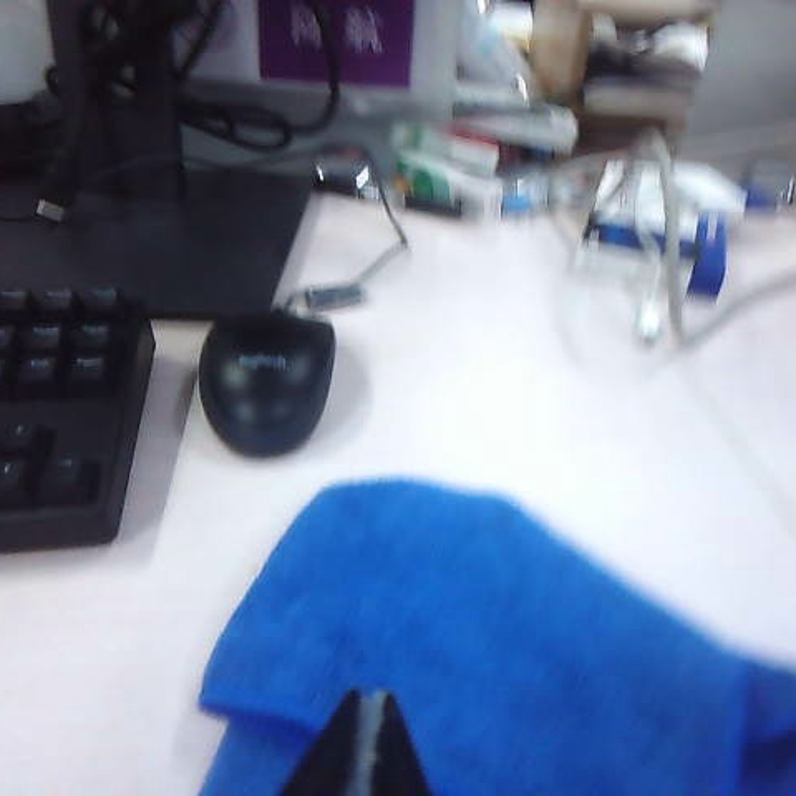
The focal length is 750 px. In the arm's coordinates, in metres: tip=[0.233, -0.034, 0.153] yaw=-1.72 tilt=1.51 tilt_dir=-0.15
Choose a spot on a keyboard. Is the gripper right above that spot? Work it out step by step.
Keyboard: pixel (22, 385)
Where the gripper would land: below the picture
Error right in the picture ≈ -0.161 m
Error up in the picture ≈ 0.201 m
Picture right, in the arm's axes = (cos(yaw), sin(yaw)) = (cos(-1.72), sin(-1.72)) = (-0.149, -0.989)
Picture up, in the arm's axes = (-sin(yaw), cos(yaw)) = (0.989, -0.149)
Move = error right × picture right + error up × picture up = -0.161 × (-0.149, -0.989) + 0.201 × (0.989, -0.149) = (0.223, 0.129) m
New position = tip + move = (0.233, -0.034) + (0.223, 0.129) = (0.456, 0.095) m
Length of the move = √(0.223² + 0.129²) = 0.258 m
Lined up (within 0.02 m)? 0.258 ≥ 0.02, so no
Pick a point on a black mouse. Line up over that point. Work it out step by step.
Black mouse: pixel (266, 377)
Where the gripper would land: below the picture
Error right in the picture ≈ -0.068 m
Error up in the picture ≈ 0.226 m
Picture right, in the arm's axes = (cos(yaw), sin(yaw)) = (cos(-1.72), sin(-1.72)) = (-0.149, -0.989)
Picture up, in the arm's axes = (-sin(yaw), cos(yaw)) = (0.989, -0.149)
Move = error right × picture right + error up × picture up = -0.068 × (-0.149, -0.989) + 0.226 × (0.989, -0.149) = (0.234, 0.034) m
New position = tip + move = (0.233, -0.034) + (0.234, 0.034) = (0.467, 0.000) m
Length of the move = √(0.234² + 0.034²) = 0.236 m
Lined up to begin with (within 0.02 m)? 0.236 ≥ 0.02, so no
